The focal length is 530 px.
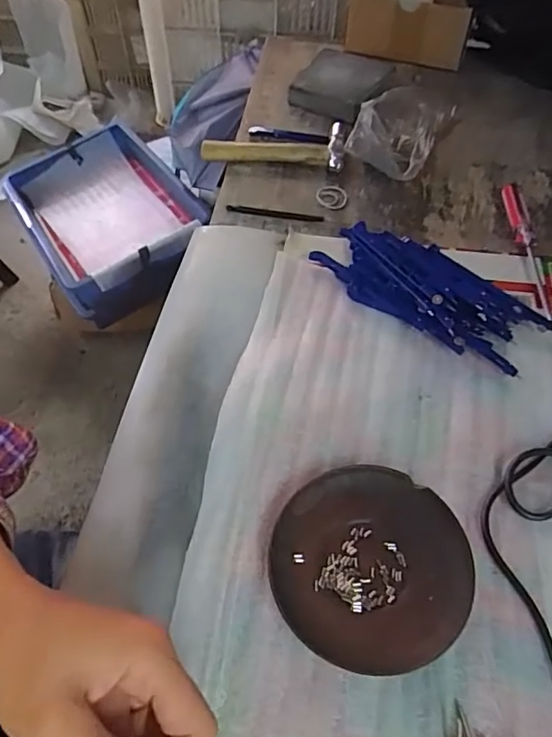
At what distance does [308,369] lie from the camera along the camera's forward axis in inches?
15.50

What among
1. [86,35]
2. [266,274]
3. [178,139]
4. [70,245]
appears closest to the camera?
[266,274]

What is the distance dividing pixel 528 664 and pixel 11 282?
52.00 inches

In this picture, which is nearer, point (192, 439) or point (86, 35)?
point (192, 439)

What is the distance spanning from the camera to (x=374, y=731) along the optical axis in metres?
0.277

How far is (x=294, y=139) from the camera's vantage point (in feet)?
1.903

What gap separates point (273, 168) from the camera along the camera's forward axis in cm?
56.1

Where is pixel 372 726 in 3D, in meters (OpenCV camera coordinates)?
(0.050, 0.187, 0.278)

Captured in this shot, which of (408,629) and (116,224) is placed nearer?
(408,629)

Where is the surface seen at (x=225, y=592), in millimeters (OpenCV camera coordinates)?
(-30, 133, 315)

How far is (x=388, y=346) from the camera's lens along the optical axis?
420 mm

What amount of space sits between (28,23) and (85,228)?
103.4 centimetres

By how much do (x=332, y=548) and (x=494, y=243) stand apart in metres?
0.331

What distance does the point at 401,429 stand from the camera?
0.375 metres

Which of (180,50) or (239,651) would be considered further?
(180,50)

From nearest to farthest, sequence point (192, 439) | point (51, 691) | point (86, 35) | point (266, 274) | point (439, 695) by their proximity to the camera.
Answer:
point (51, 691), point (439, 695), point (192, 439), point (266, 274), point (86, 35)

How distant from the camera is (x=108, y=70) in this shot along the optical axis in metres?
1.690

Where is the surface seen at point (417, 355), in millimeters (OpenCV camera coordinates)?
(110, -10, 414)

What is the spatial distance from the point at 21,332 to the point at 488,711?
46.96 inches

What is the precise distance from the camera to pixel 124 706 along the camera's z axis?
9.86 inches

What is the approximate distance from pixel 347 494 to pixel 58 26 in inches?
72.93

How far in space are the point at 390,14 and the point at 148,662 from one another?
2.472 feet

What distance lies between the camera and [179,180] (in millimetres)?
1024
